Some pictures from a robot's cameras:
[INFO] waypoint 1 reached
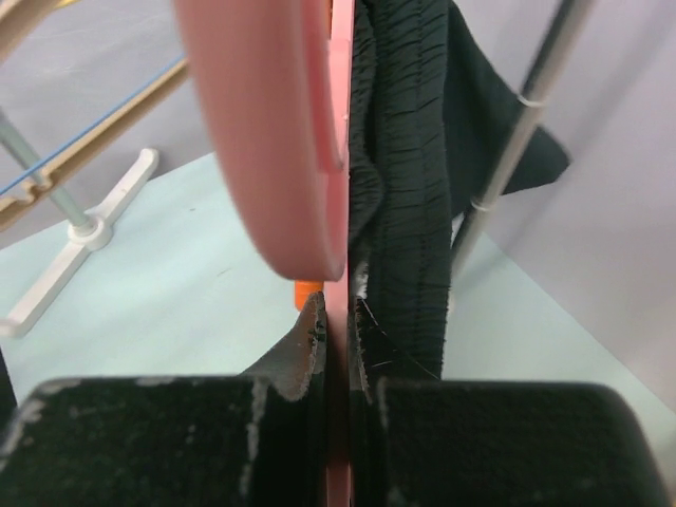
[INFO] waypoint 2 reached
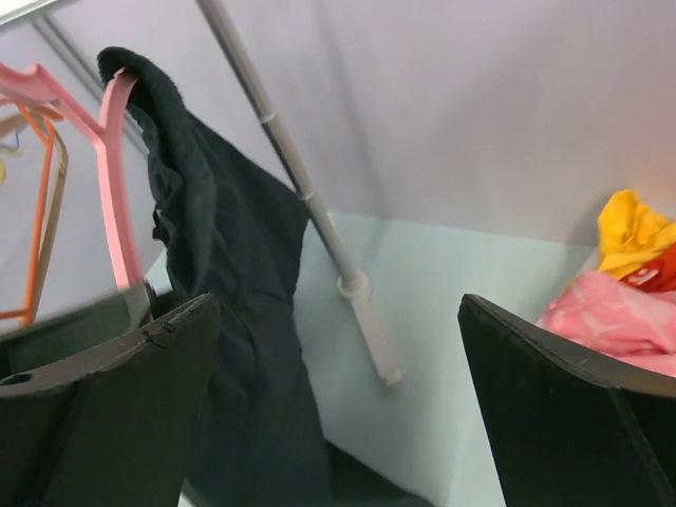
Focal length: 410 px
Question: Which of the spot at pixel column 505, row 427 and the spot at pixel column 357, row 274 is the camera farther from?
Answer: The spot at pixel column 357, row 274.

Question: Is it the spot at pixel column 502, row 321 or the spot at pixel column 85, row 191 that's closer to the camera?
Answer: The spot at pixel column 502, row 321.

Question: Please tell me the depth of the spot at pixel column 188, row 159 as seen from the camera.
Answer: Roughly 0.299 m.

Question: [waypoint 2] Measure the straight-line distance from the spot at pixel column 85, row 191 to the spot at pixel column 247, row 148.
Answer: Roughly 0.328 m.

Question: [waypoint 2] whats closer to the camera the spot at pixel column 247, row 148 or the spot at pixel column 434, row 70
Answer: The spot at pixel column 434, row 70.

